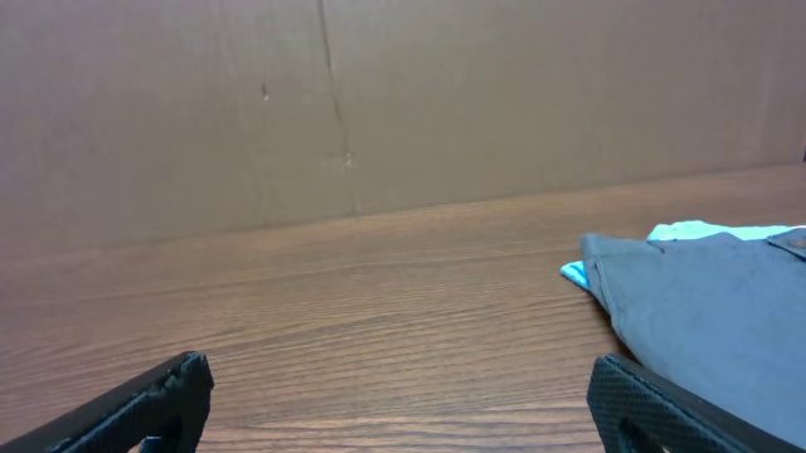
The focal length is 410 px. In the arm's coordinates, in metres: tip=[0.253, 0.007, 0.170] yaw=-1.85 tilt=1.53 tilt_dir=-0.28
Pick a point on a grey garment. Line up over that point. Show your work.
Grey garment: pixel (700, 296)
Where the gripper would land: below the picture
Gap right in the picture ≈ 0.210 m
Gap up in the picture ≈ 0.184 m
Picture right, in the arm's axes = (cos(yaw), sin(yaw)) = (cos(-1.85), sin(-1.85)) = (-0.276, -0.961)
Picture up, in the arm's axes = (-sin(yaw), cos(yaw)) = (0.961, -0.276)
Move = gap right × picture right + gap up × picture up = 0.210 × (-0.276, -0.961) + 0.184 × (0.961, -0.276) = (0.119, -0.253) m
Goal = tip + move = (0.253, 0.007) + (0.119, -0.253) = (0.372, -0.246) m
Length of the move = √(0.119² + (-0.253)²) = 0.280 m
Already lined up (within 0.02 m)? 0.280 ≥ 0.02, so no
